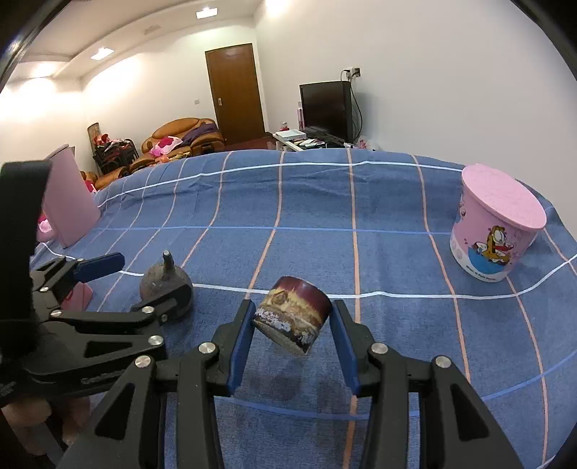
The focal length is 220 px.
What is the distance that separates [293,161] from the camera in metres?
0.271

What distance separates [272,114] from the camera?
3.373 m

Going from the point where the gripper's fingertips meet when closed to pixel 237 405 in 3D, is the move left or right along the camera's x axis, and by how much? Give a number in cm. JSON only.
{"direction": "left", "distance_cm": 3.4}

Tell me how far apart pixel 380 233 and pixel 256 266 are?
0.135m

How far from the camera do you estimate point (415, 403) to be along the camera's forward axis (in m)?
0.096

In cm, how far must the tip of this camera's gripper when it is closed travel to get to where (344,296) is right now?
5.6

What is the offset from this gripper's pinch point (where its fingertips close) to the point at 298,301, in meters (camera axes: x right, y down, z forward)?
(0.002, -0.012, -0.028)

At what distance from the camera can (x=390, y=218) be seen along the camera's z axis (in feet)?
0.773

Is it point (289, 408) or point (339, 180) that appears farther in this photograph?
point (339, 180)

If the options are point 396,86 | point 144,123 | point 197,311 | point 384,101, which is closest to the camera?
point 197,311

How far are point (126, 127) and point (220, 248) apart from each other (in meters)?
4.557

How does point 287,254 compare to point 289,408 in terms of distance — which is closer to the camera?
point 289,408

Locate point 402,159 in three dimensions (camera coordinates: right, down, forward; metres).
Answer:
(0.142, -0.114, 0.240)

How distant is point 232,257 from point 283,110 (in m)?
3.296

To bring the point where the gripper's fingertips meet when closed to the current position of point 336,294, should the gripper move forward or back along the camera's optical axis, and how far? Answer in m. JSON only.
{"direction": "forward", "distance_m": 0.041}

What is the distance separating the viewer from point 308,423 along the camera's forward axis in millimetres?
98

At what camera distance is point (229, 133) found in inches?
147.85

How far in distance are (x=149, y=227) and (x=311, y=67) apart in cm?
220.7

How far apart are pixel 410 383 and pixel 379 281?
4.72 inches

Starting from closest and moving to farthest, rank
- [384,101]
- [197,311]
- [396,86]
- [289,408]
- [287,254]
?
[289,408] < [197,311] < [287,254] < [396,86] < [384,101]

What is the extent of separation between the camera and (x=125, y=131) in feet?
9.308

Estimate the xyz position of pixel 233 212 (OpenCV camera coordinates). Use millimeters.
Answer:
(-76, -47, 281)

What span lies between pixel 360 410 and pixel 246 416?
0.067 metres

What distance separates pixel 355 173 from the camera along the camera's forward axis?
248 mm

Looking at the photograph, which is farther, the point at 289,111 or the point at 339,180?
the point at 289,111

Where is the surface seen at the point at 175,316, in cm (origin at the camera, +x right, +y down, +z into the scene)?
(-9.4, 5.5, 15.7)

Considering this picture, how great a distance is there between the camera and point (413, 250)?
19.9 cm
